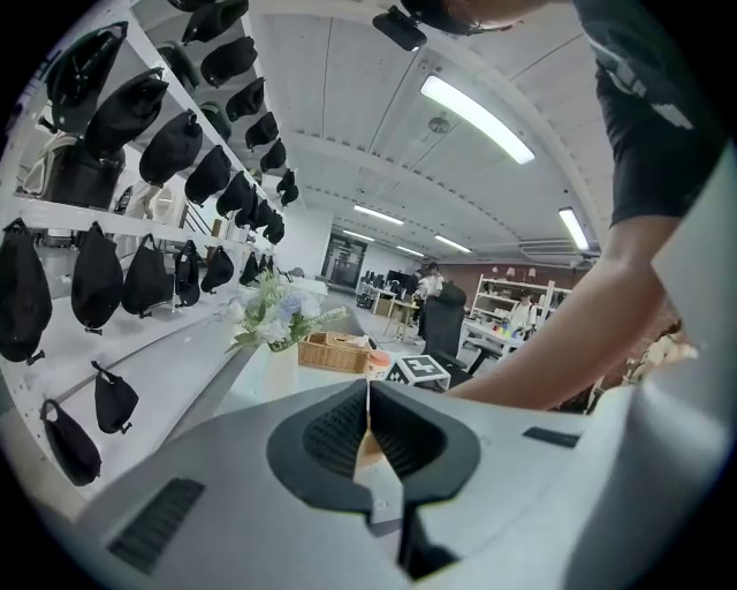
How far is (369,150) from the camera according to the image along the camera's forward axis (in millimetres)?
2268

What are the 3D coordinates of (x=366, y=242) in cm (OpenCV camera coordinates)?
(-4.2, -156.1, 502.2)

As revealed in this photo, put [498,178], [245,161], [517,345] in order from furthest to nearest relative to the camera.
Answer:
[498,178]
[517,345]
[245,161]

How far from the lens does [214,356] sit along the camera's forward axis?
1.09 meters

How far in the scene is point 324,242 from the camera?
503.9cm

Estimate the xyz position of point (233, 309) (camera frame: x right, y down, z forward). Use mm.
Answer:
(-235, 25, 258)

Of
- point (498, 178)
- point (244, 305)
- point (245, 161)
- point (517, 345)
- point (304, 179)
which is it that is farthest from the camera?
point (304, 179)

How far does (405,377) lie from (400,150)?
9.711 feet

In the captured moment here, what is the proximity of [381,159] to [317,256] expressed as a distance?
11.028ft

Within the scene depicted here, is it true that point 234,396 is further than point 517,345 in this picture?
No

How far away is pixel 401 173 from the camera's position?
2529 millimetres

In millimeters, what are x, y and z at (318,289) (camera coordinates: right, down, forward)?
(-549, -58, 1875)

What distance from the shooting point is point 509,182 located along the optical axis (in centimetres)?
189.7

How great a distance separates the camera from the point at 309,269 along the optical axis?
5068mm

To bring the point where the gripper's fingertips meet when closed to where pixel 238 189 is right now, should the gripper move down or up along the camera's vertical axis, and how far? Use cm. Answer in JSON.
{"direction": "up", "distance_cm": 59.9}

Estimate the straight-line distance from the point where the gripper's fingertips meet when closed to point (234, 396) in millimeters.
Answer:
462

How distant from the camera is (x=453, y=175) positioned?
2307mm

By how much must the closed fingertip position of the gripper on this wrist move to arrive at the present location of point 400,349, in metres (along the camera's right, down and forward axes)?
(0.544, 0.892, 2.787)

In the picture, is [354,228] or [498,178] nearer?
[498,178]

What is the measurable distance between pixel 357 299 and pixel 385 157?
12.643ft

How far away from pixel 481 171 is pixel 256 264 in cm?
307.4

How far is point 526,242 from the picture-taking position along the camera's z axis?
3.13m

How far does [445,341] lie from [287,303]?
1401 millimetres

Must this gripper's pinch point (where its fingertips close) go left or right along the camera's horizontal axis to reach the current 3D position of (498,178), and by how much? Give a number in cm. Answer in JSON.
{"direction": "right", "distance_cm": 191.5}

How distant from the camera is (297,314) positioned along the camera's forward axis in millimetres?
301

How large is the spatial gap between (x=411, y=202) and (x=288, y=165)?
293.0 centimetres

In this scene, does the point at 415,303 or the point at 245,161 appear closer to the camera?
the point at 245,161
